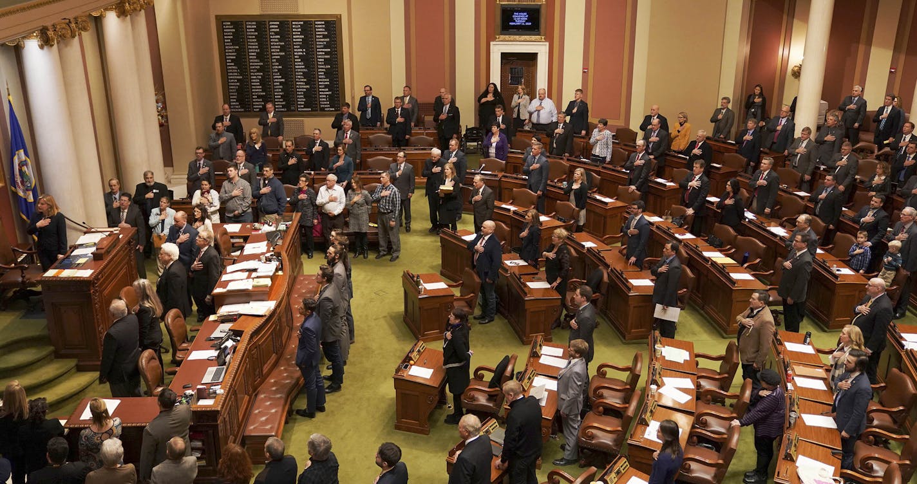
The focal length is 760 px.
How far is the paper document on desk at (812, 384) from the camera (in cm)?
797.7
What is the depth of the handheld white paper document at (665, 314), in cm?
980.5
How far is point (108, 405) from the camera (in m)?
7.215
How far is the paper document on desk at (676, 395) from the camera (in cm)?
771.9
